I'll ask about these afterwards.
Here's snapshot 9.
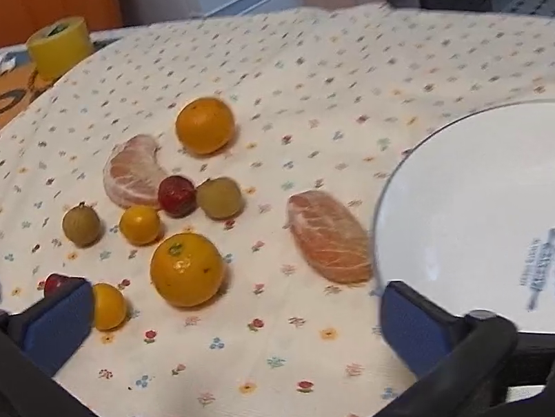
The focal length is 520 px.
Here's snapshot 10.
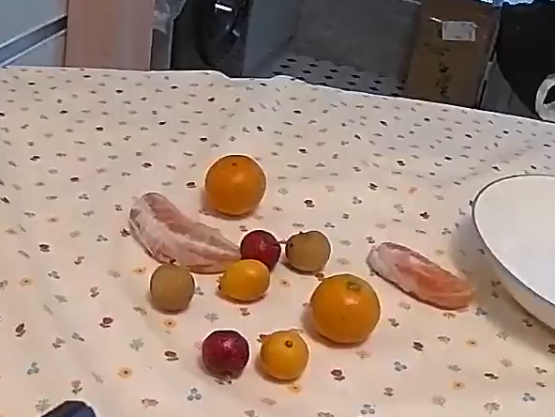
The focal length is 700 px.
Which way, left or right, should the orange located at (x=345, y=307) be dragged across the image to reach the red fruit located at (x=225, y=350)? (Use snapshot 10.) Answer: Left.
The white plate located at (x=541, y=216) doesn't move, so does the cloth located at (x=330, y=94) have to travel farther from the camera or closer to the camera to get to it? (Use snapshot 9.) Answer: Closer.
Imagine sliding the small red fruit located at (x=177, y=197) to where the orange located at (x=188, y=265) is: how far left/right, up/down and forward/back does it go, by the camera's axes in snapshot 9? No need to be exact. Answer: Right 13 millimetres, down 31 millimetres and back 67 millimetres.
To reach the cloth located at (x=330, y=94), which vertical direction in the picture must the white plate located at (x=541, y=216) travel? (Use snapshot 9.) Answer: Up.
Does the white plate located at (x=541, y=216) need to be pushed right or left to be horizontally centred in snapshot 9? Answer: Left.
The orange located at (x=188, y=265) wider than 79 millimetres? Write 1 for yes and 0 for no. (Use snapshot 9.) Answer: 0
